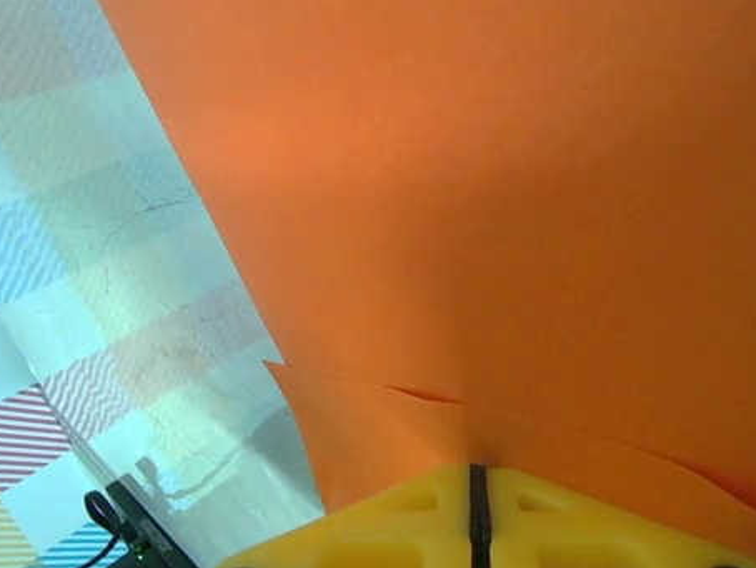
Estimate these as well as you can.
Distance from the claw tips to the paper near <548, 150> is estimated at 5.6 cm.
